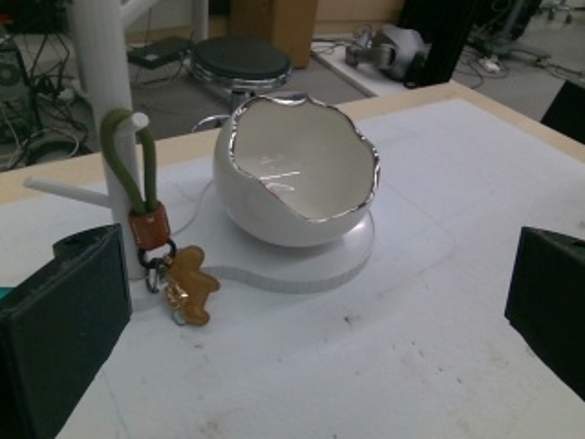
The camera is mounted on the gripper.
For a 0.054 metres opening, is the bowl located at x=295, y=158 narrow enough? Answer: no
